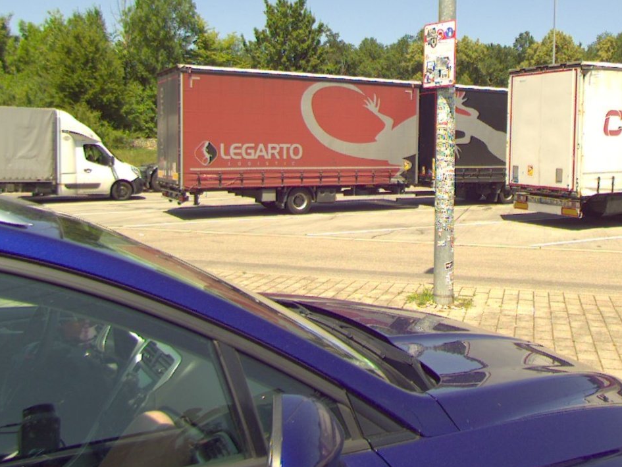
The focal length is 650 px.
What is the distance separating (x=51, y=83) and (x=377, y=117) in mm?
25819

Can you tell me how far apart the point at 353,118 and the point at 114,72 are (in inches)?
924

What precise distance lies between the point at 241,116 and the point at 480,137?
8.65 metres

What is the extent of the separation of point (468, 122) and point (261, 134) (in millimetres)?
7625

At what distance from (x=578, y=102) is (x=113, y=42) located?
125 ft

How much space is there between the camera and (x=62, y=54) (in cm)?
3685

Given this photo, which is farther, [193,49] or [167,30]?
[167,30]

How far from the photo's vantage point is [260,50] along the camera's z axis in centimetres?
4387

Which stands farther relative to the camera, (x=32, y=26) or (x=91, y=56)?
(x=32, y=26)

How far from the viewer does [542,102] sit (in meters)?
16.1

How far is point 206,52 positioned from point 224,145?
27.2m

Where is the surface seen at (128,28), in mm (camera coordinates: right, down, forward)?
(-12660, -13694, 45125)

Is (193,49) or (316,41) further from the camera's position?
(316,41)

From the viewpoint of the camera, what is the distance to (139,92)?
4303 centimetres

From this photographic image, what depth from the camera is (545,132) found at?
52.6 feet

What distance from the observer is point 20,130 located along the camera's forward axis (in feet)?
73.3

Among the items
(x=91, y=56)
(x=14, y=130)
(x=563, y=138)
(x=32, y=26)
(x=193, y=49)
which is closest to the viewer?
(x=563, y=138)

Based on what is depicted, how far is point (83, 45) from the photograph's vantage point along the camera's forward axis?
37.2m

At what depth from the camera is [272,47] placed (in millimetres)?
43199

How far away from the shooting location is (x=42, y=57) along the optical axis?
41.3m

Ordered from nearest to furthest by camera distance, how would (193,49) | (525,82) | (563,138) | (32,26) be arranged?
(563,138) → (525,82) → (193,49) → (32,26)

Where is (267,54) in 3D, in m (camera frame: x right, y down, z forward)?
(-2.88, -11.59, 43.32)

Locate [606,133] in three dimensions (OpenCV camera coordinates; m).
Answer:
(7.48, -2.41, 15.74)
